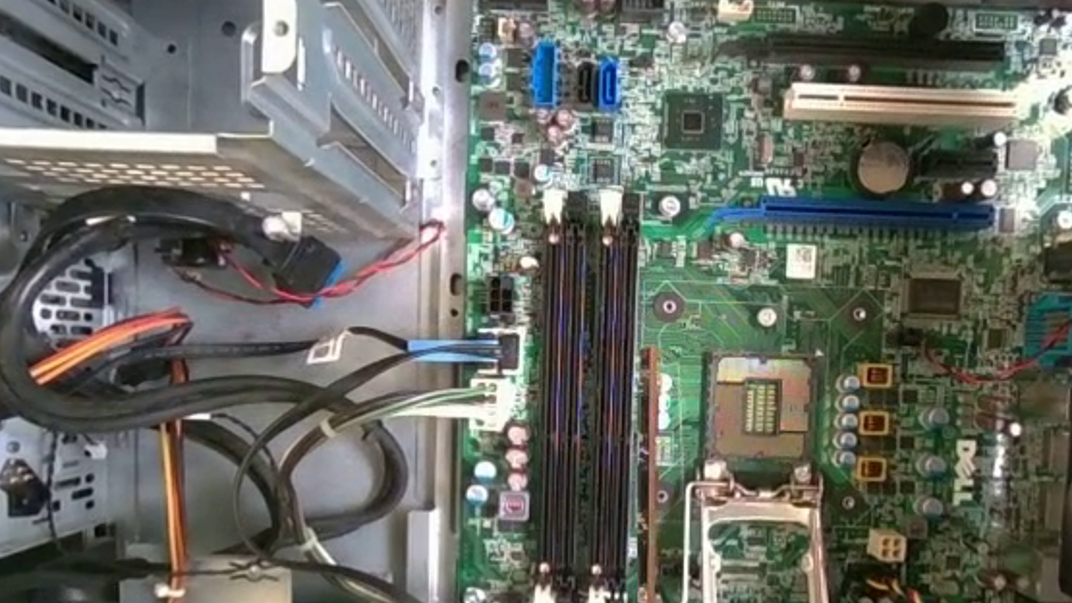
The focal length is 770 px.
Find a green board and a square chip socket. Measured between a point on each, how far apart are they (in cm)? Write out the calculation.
Green board: pixel (785, 230), depth ≈ 29.8 cm
Square chip socket: pixel (763, 406), depth ≈ 30.2 cm
Offset across the image ≈ 6.9 cm
Depth offset = 30.2 - 29.8 = 0.4 cm
Distance = sqrt(offset across the image^2 + depth offset^2) = sqrt(6.9^2 + 0.4^2) = 6.9 cm
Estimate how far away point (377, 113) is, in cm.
24.0
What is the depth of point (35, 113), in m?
0.24
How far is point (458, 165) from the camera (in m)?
0.31
